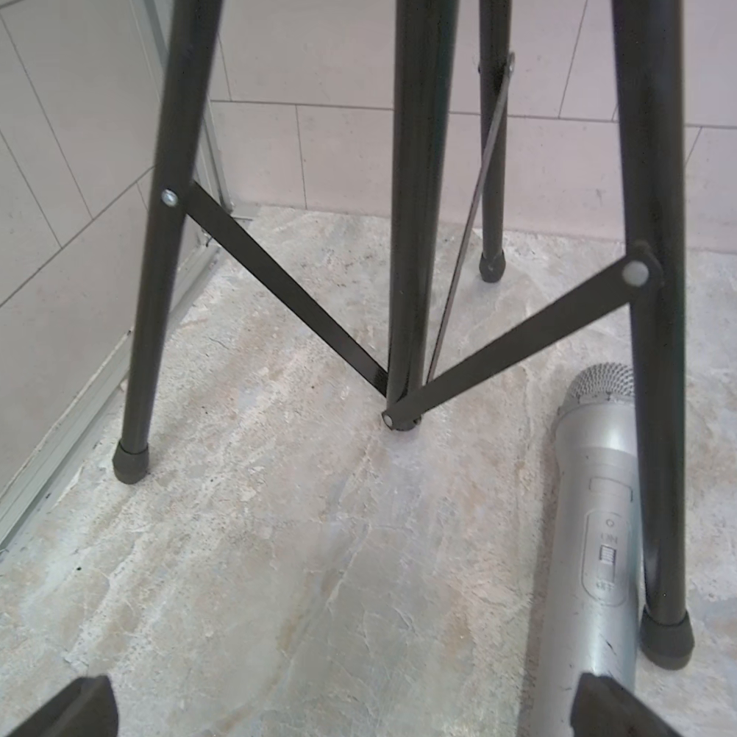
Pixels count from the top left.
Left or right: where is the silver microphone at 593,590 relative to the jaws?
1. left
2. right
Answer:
2
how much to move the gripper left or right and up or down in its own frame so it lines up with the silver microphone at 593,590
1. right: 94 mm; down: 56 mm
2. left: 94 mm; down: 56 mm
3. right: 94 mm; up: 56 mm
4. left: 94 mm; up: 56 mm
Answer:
1
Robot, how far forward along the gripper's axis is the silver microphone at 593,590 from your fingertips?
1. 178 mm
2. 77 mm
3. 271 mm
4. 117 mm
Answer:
2
